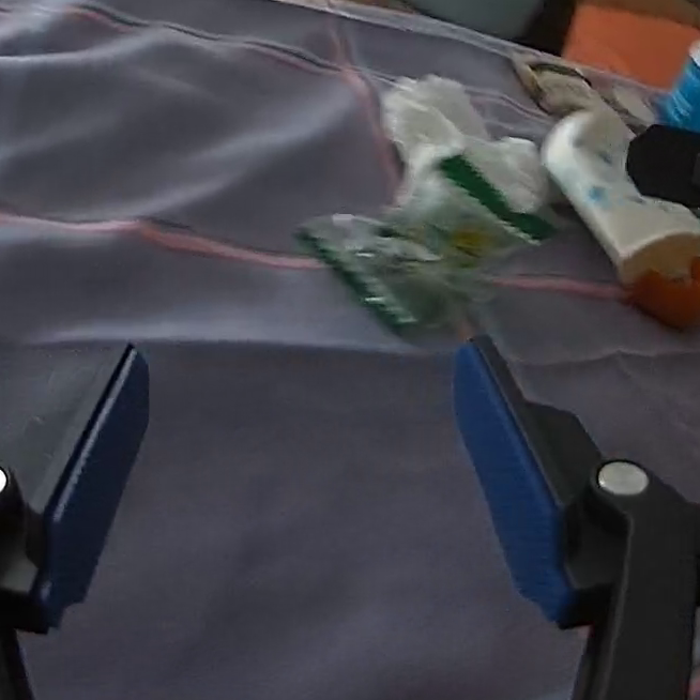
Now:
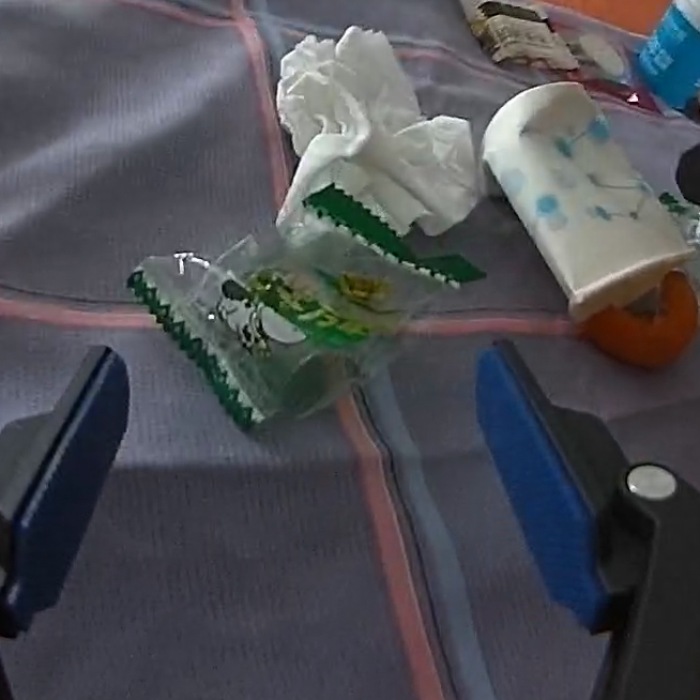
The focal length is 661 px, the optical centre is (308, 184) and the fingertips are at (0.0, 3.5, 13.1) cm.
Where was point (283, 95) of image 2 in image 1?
[388, 120]
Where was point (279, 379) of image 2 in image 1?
[417, 297]
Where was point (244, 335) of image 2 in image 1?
[397, 262]
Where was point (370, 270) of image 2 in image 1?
[475, 227]
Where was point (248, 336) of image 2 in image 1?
[401, 262]
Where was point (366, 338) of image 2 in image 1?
[471, 280]
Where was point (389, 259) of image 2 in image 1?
[490, 217]
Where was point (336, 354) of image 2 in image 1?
[452, 288]
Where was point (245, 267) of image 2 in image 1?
[388, 221]
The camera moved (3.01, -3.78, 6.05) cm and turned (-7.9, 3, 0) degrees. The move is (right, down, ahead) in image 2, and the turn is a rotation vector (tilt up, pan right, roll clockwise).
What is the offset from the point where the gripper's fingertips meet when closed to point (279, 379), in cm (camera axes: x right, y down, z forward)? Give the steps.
In image 1: (417, 297)
Lens distortion: small
Corrected for the turn = (417, 297) rotated by (7.9, -3, 0) degrees = (380, 204)
Shift in y = 204 − 379 = -175 px
Pixels from centre = 204 − 184 = 20 px
Depth = (focal length × move down − pixels from centre × move ahead) / shift = (661 × (-3.78) − 20 × 6.05) / (-175) = (-2498.58 − 121) / (-175) = -2619.58 / (-175) = 15.0 cm
Right of the camera ≈ -0.7 cm
Down from the camera ≈ 4.6 cm
From the fingertips = (right, down, depth) − fingertips = (-0.7, 4.6, 15.0) − (0.0, 3.5, 13.1) = (-0.7, 1.1, 1.9) cm
Would the fingertips close on that exact spot? no
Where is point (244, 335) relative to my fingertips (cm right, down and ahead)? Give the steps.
In image 1: (397, 262)
Lens distortion: small
Corrected for the turn = (397, 262) rotated by (7.9, -3, 0) degrees = (361, 170)
Shift in y = 170 − 335 = -165 px
Pixels from centre = 170 − 184 = -14 px
Depth = (focal length × move down − pixels from centre × move ahead) / shift = (661 × (-3.78) − (-14) × 6.05) / (-165) = (-2498.58 − (-84.7)) / (-165) = -2413.88 / (-165) = 14.6 cm
Right of the camera = (x − centre x) × depth / focal length = (244 − 308) × 14.6 / 661 = -1.4 cm
Down from the camera = (y − centre y) × depth / focal length = (335 − 184) × 14.6 / 661 = 3.3 cm
From the fingertips = (right, down, depth) − fingertips = (-1.4, 3.3, 14.6) − (0.0, 3.5, 13.1) = (-1.4, -0.2, 1.5) cm
Would the fingertips close on that exact spot? no
